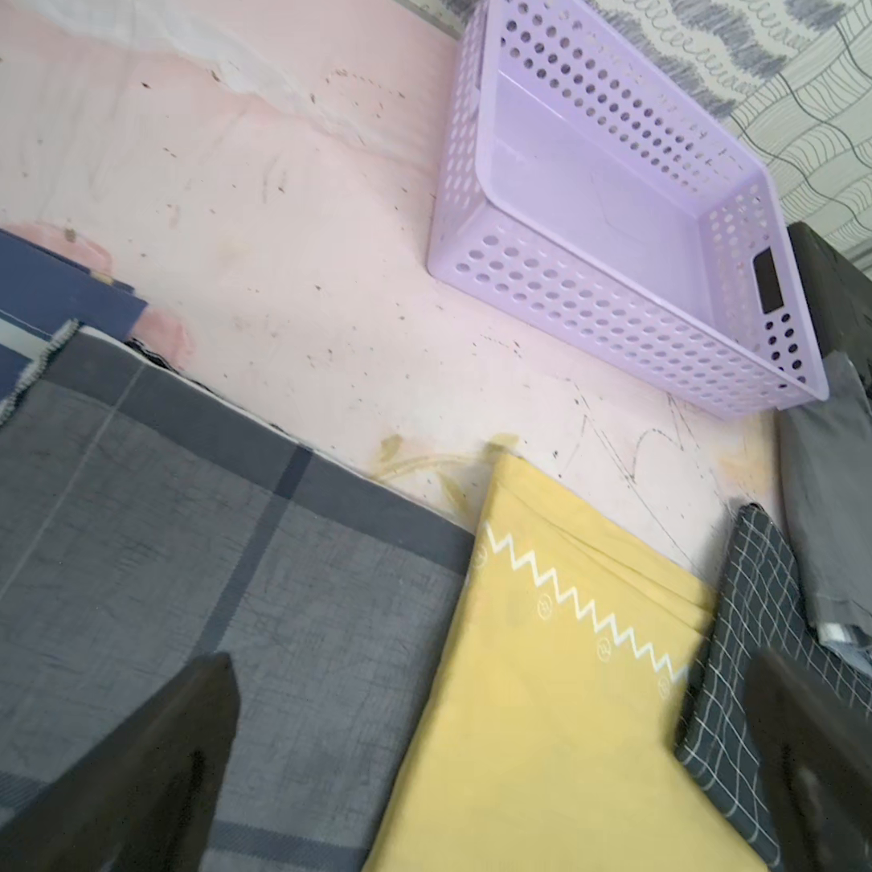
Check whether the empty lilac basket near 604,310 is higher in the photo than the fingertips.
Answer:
Yes.
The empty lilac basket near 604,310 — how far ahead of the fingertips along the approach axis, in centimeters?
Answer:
27.1 cm or so.
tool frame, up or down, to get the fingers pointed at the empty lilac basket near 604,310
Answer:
Shift down.
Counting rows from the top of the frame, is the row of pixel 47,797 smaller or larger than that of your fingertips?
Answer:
The row number is larger for pixel 47,797.
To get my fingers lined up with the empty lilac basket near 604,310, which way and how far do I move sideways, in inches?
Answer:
My estimate is 2.9 in right.
